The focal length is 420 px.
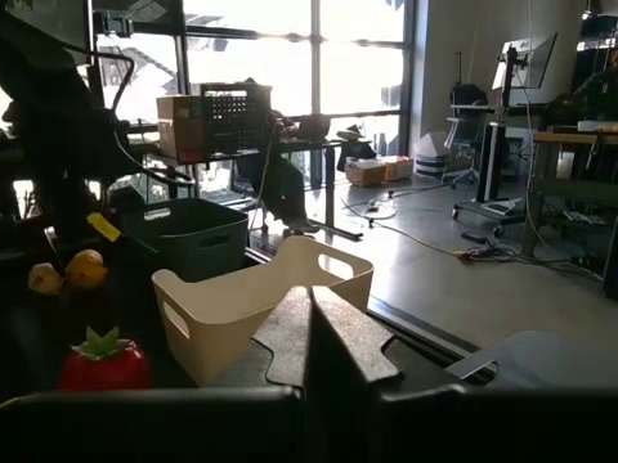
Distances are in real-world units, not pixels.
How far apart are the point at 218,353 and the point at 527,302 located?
2.372 meters

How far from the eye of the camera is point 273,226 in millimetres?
3578

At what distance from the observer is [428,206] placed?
422.5 centimetres

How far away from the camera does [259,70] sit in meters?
3.707

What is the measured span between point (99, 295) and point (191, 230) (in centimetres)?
22.1

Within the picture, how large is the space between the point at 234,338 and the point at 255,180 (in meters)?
2.736

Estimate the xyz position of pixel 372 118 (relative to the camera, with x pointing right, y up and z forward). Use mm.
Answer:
(704, 1267, 4773)

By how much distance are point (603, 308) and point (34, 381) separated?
262.6cm

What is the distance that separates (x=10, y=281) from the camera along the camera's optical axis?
57.6 cm

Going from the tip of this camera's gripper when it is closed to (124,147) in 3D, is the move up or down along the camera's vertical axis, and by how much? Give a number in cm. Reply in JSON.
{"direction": "up", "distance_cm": 11.1}

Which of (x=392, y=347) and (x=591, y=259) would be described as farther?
(x=591, y=259)

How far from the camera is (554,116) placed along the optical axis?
283.9cm

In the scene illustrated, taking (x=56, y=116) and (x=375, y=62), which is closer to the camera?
(x=56, y=116)

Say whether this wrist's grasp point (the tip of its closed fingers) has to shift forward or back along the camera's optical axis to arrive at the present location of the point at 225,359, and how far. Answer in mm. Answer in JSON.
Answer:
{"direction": "forward", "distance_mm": 216}

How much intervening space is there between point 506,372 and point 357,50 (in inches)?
180.18

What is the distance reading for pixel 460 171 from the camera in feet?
16.200

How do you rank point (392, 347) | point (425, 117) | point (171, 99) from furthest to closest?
point (425, 117)
point (171, 99)
point (392, 347)

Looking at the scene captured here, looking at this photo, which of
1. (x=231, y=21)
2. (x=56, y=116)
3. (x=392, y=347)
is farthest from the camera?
(x=231, y=21)

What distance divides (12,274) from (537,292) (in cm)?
254.1

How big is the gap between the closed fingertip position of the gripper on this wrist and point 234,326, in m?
0.229

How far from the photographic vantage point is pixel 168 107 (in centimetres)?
239.7

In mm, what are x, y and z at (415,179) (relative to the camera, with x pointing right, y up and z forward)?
(1292, 642, 5267)

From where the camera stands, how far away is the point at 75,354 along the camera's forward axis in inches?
12.27

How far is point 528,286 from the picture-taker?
2530mm

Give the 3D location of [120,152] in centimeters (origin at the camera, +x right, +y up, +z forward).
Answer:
(-20.4, 8.5, 43.5)

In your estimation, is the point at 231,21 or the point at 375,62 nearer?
the point at 231,21

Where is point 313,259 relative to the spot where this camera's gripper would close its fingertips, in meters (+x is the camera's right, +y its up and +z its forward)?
(0.002, -0.013, 0.376)
